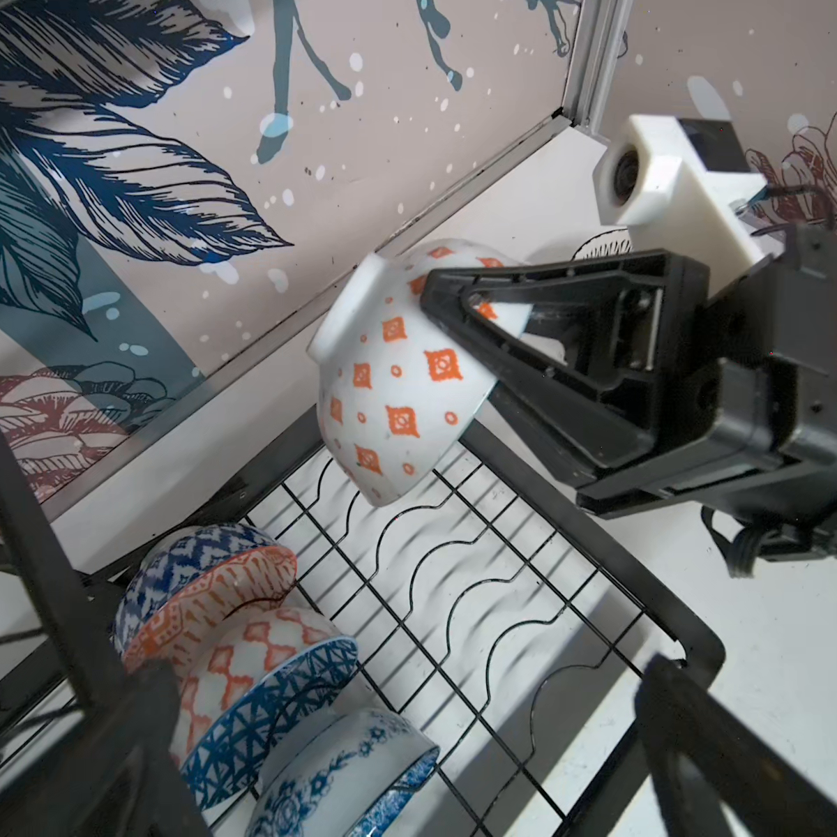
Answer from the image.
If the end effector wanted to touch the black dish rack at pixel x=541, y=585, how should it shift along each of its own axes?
10.5 cm to the right; 17.6 cm down; 19.2 cm forward.
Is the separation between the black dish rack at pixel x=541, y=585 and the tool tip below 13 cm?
No.
